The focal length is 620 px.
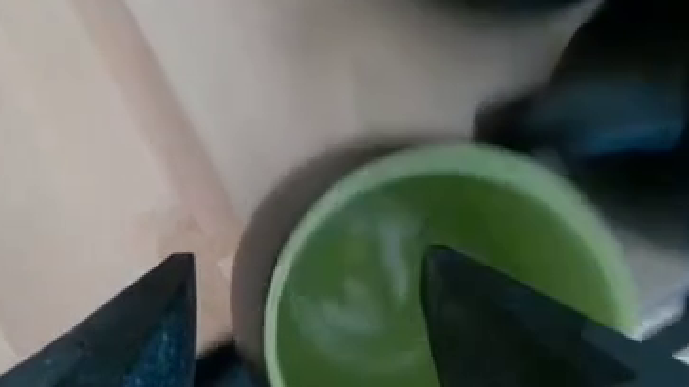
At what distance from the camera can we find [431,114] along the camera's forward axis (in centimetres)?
25.1

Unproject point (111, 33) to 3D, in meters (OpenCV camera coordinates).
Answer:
(-0.151, -0.104, 0.380)

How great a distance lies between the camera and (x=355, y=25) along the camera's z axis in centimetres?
24.9

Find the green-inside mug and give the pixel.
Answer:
(365,323)

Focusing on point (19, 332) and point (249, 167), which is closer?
point (249, 167)

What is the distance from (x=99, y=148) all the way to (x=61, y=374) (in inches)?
13.49

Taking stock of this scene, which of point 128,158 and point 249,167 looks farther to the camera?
point 128,158

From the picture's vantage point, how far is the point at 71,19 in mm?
377

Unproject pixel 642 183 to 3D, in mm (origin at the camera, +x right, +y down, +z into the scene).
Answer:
(80, -3, 182)

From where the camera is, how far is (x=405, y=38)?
0.825 feet

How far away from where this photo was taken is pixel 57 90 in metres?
0.37

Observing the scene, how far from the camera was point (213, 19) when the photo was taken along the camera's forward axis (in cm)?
24.2

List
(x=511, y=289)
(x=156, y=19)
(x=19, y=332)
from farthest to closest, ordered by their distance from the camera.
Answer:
(x=19, y=332) > (x=156, y=19) > (x=511, y=289)

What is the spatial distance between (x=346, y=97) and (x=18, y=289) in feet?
0.84

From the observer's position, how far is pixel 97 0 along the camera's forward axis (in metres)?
0.38

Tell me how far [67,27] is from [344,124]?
236mm

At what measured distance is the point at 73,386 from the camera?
5.9 centimetres

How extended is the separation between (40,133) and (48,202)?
0.04 meters
